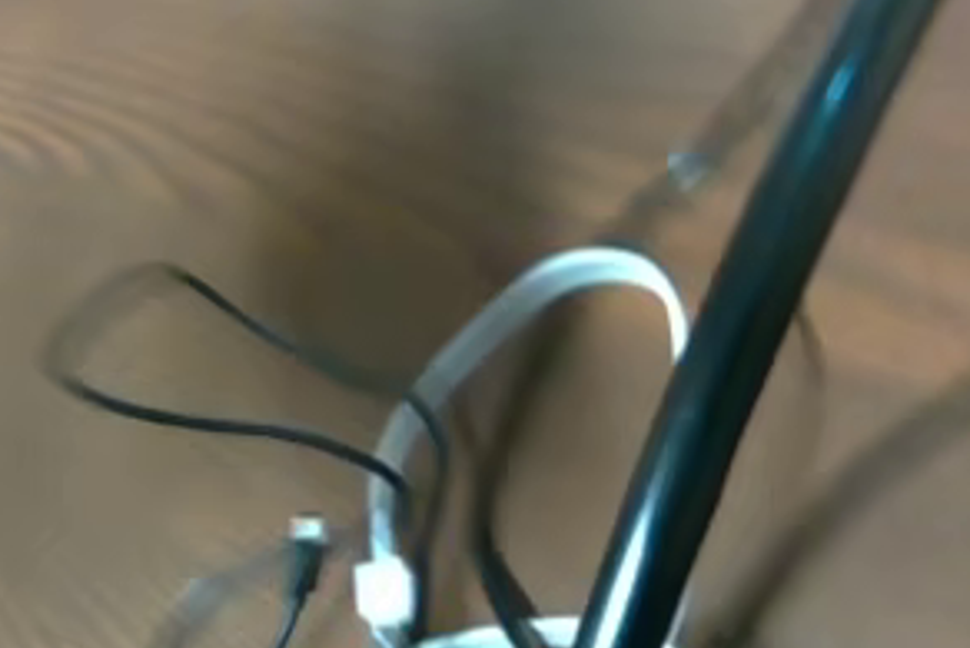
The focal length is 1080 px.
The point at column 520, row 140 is 0.000 meters above the table.
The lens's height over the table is 0.213 meters.
